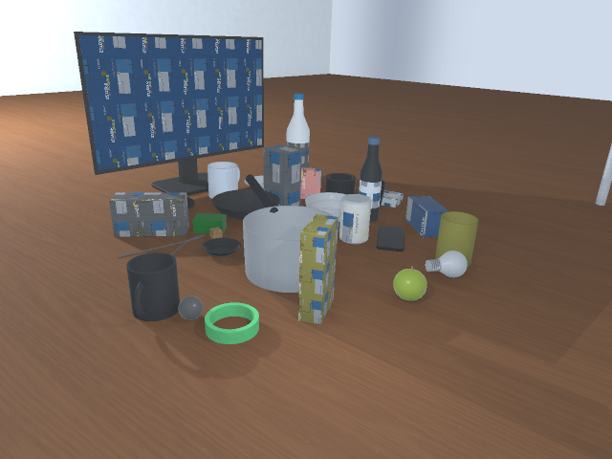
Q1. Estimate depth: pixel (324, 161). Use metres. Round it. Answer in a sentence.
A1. The distance between the lens and pixel (324, 161) is 1.9 metres.

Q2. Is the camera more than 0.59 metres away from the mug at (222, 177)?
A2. Yep.

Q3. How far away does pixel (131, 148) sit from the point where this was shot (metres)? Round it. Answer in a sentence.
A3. The camera sees pixel (131, 148) at a depth of 1.4 metres.

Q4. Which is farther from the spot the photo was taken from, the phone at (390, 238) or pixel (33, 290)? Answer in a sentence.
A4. Of the phone at (390, 238) and pixel (33, 290), the more distant from the viewpoint is the phone at (390, 238).

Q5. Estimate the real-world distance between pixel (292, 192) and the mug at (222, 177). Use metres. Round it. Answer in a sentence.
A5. The mug at (222, 177) lies at a distance from pixel (292, 192) of about 0.2 metres.

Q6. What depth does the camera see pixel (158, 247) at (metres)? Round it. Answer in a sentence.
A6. The estimated depth of pixel (158, 247) from the camera is 1.1 metres.

